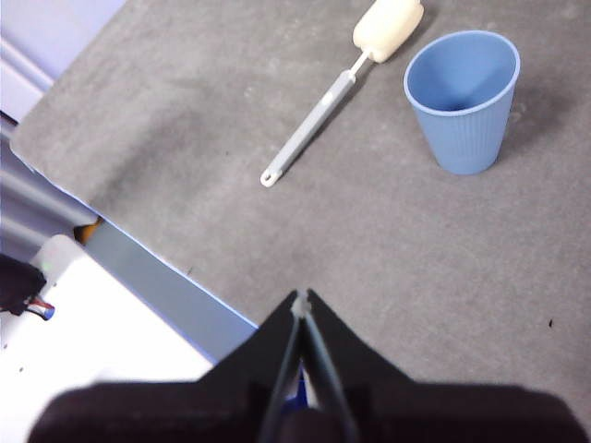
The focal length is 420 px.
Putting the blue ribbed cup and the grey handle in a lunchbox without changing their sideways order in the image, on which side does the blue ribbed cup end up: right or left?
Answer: right
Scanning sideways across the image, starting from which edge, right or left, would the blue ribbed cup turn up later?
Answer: left
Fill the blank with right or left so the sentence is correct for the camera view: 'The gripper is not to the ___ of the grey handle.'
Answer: right
